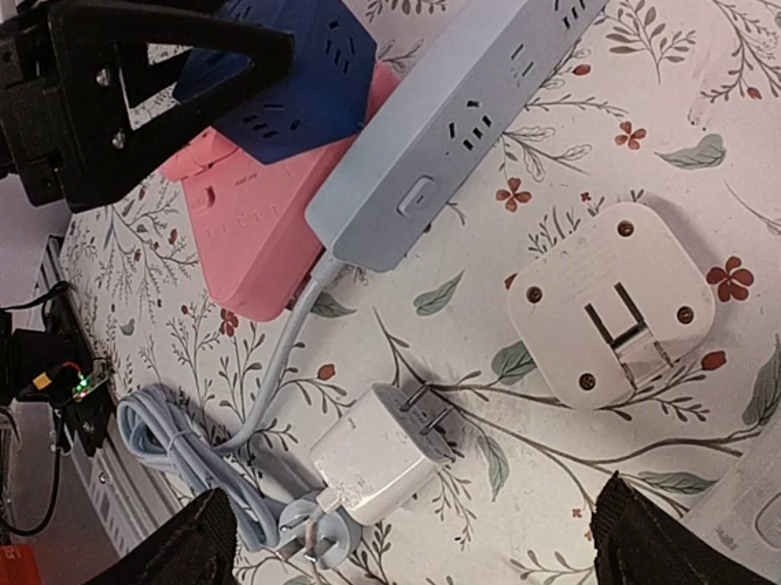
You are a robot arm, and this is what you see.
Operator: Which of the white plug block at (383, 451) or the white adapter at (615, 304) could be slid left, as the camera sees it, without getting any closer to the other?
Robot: the white plug block
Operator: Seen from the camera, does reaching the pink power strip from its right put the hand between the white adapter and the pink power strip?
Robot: yes
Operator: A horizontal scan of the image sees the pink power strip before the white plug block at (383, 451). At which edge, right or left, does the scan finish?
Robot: right
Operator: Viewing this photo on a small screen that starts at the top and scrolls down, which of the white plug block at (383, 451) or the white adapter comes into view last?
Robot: the white plug block
